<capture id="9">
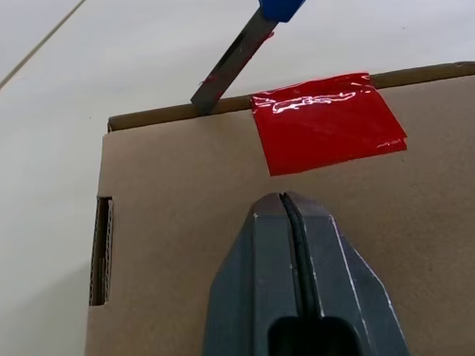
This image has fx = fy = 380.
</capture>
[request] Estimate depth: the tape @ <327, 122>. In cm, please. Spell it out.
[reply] twelve centimetres
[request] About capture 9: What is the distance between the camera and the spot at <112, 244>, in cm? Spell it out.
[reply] ten centimetres
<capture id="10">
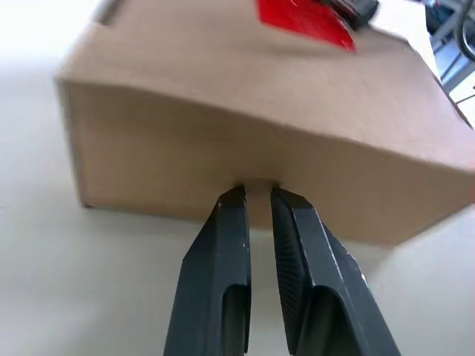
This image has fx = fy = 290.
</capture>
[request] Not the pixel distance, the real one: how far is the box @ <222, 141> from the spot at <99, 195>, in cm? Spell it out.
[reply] five centimetres
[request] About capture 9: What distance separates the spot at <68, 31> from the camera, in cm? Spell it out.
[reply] twenty-nine centimetres
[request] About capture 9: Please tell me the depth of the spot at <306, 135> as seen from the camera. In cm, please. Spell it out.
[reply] twelve centimetres
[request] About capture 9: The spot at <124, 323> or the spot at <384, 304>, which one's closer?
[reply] the spot at <384, 304>
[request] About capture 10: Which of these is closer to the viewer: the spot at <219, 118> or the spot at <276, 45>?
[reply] the spot at <219, 118>
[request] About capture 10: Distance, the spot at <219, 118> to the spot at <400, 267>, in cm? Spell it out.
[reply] eleven centimetres
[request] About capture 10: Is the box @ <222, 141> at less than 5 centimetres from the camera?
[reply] no
